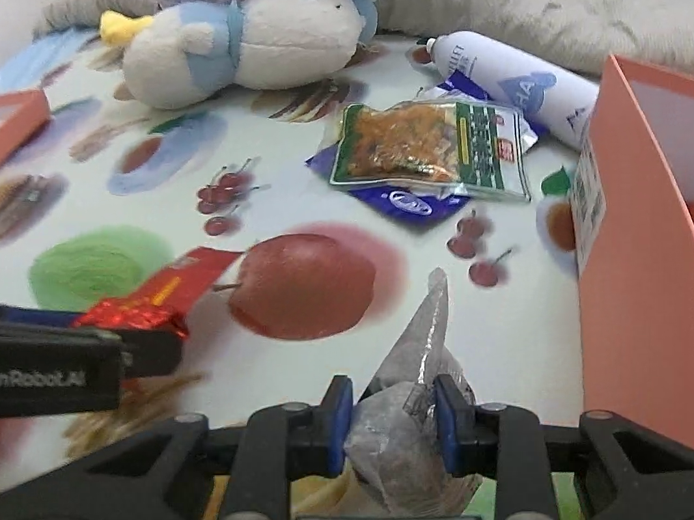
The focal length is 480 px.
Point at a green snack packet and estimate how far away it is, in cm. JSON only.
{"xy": [452, 145], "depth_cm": 34.7}
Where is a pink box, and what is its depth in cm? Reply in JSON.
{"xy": [672, 139], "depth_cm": 28.6}
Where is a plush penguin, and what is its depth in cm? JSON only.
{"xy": [292, 34], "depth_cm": 36.6}
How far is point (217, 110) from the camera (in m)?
0.410
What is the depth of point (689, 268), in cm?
13.3
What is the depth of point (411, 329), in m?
0.147
